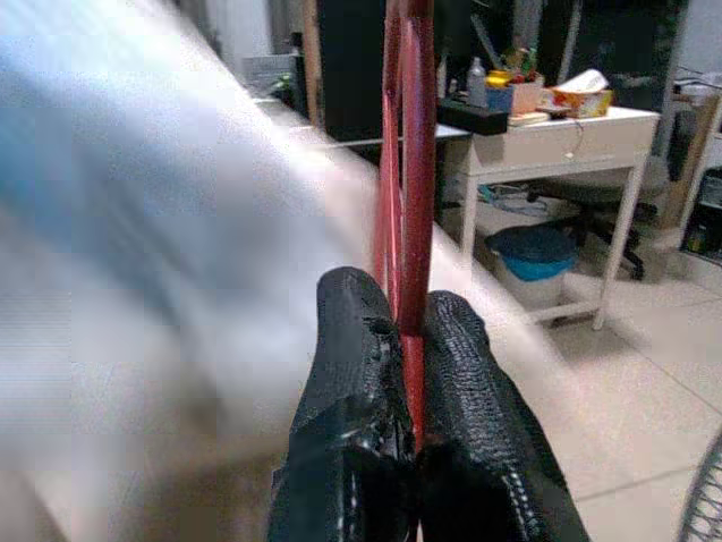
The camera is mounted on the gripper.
distance from camera to pixel (427, 149)? Measure in inches. Tell me briefly. About 2.5 in.
Distance of pixel (425, 475) from the lens? Measure in inches. Tell me briefly. About 2.4 in.
am i right that pixel (582, 106) is further from camera than pixel (460, 467) yep
What's the depth of pixel (409, 418) in this frame? Measure in inches. Tell me briefly. Looks like 2.4 in.
